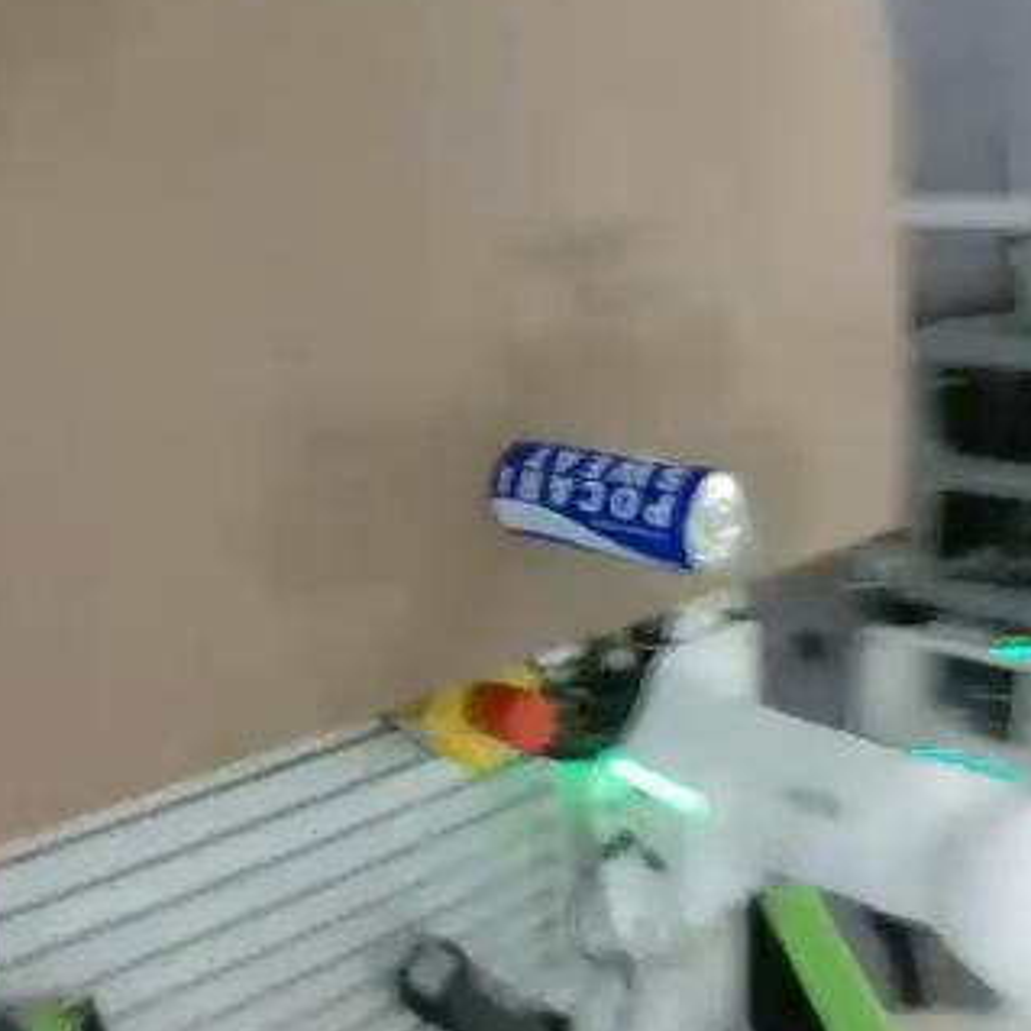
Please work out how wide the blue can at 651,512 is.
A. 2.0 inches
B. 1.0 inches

A

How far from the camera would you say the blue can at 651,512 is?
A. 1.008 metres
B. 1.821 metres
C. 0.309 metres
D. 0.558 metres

D

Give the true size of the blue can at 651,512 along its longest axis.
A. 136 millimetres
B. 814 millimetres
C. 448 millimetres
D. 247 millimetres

A

